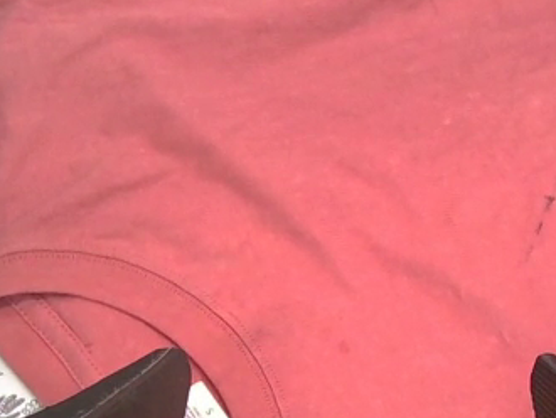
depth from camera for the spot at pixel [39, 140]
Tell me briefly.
Depth: 313 mm.
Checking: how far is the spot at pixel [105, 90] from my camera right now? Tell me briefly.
Somewhere near 325 mm.
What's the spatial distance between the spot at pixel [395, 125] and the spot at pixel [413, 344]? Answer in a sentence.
It comes to 109 mm.
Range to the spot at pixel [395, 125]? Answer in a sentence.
The camera is 331 mm from the spot at pixel [395, 125].
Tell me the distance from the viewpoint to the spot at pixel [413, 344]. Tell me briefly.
Roughly 298 mm from the viewpoint.
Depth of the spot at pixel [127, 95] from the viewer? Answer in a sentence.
Its depth is about 325 mm.
